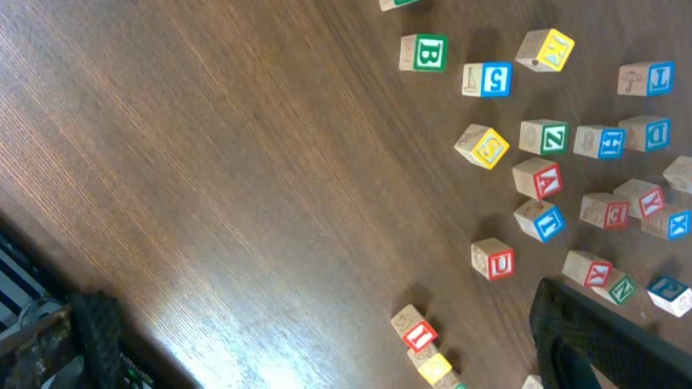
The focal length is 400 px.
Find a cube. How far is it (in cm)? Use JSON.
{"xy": [480, 146], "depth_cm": 37.1}
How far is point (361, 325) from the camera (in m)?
0.427
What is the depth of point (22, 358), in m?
0.067
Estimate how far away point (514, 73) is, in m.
0.393
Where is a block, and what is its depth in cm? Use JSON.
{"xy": [548, 45], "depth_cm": 36.0}
